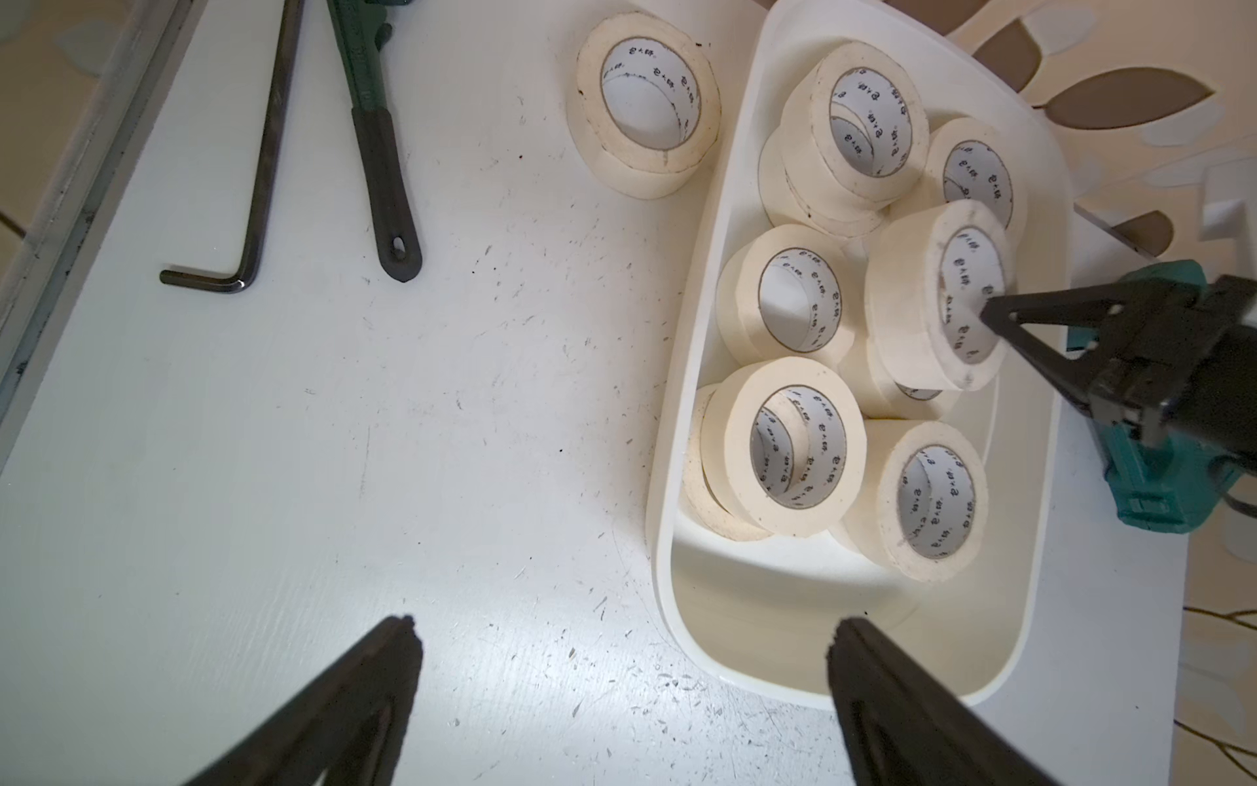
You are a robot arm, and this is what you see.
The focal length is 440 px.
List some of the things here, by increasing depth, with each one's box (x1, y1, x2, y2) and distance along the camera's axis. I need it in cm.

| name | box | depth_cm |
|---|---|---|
| green pipe wrench | [327, 0, 422, 282] | 28.8 |
| white plastic tray | [646, 0, 1071, 708] | 36.2 |

